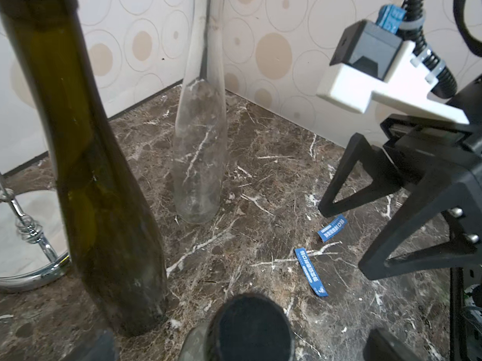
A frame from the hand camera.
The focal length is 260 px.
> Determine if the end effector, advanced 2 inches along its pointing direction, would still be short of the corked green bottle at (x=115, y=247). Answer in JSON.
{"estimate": true}
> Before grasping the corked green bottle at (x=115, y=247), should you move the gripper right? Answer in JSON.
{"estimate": false}
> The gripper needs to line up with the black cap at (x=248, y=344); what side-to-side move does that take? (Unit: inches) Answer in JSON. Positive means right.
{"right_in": 0.1}
